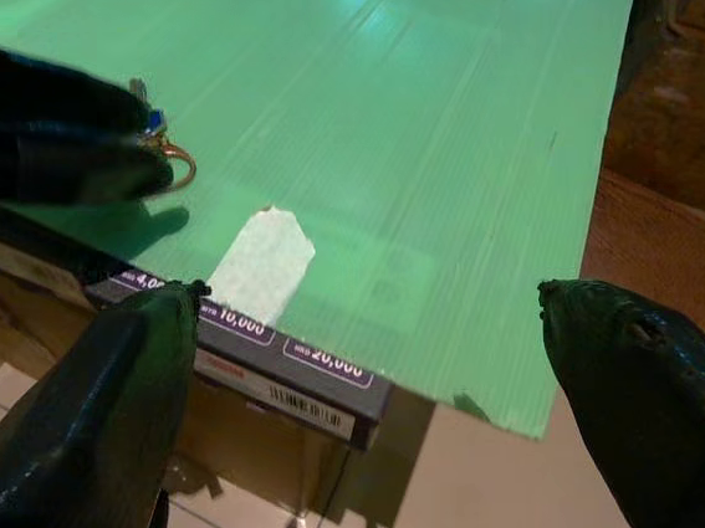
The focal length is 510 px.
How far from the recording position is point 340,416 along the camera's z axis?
19.0 cm

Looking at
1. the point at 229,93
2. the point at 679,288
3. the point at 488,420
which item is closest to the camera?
the point at 488,420

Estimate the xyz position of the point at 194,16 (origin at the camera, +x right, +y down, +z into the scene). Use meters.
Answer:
(-0.104, -0.163, 0.322)

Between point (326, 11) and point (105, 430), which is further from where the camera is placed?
point (326, 11)

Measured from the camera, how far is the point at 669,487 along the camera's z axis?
7.0 centimetres

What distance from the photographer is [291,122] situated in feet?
0.87

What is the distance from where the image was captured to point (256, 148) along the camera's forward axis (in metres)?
0.25

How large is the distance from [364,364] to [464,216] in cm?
8.8

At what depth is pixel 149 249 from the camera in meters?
0.21

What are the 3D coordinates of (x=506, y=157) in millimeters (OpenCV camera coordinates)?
(80, -55, 262)

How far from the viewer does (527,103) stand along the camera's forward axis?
0.954ft

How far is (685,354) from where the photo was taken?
0.228 ft

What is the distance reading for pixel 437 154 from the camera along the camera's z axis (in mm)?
260

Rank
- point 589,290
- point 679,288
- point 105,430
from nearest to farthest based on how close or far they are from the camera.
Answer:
point 105,430, point 589,290, point 679,288

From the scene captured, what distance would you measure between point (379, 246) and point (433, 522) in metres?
0.63

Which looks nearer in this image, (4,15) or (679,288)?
(4,15)

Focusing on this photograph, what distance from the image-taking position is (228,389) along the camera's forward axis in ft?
0.72

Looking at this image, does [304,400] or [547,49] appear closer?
[304,400]

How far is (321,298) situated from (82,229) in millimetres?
109

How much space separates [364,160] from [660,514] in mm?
204

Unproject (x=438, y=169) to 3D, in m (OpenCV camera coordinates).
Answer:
(0.043, -0.047, 0.253)

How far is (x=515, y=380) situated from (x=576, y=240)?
2.95 inches

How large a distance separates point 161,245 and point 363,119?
128mm
